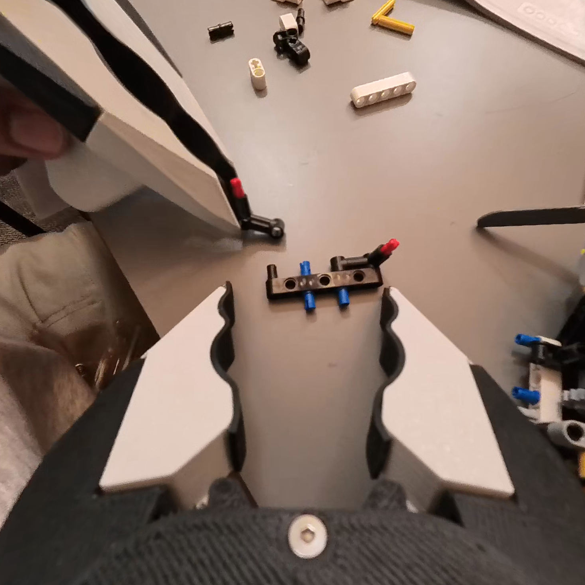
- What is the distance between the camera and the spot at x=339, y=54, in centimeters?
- 21.3 centimeters
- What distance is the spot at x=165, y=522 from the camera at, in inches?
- 2.0 inches
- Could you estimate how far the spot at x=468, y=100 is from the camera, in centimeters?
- 19.6 centimeters
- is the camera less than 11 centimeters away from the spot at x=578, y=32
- no
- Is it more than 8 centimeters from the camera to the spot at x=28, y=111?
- yes
